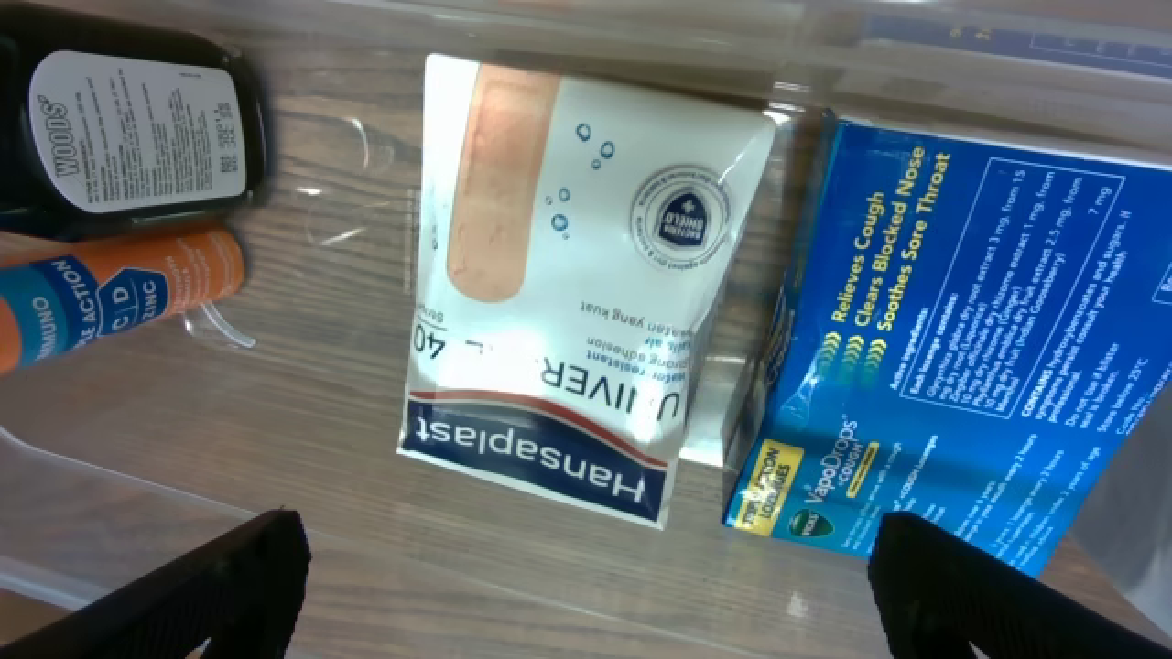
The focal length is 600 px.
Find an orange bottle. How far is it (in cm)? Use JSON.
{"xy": [110, 301], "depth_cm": 16.0}
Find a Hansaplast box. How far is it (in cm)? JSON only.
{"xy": [570, 275], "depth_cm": 13.8}
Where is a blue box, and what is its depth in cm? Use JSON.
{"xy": [969, 330], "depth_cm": 12.6}
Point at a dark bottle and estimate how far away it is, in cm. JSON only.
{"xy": [127, 119], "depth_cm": 14.9}
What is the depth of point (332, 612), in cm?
25.4
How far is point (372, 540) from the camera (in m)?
0.24
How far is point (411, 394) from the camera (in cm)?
15.9
